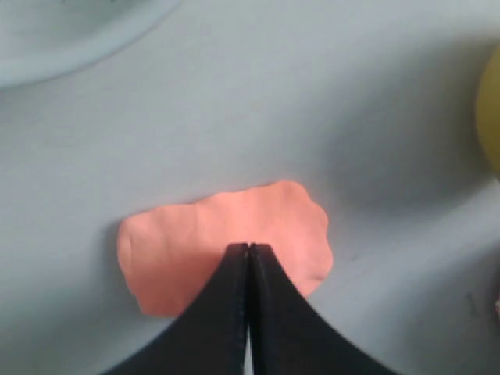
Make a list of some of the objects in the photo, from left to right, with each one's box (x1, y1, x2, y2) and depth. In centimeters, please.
white plate: [0, 0, 179, 88]; 9.2 cm
white plate: [0, 0, 500, 375]; 13.6 cm
pink cloth: [117, 181, 333, 316]; 13.1 cm
yellow round object: [476, 48, 500, 173]; 11.7 cm

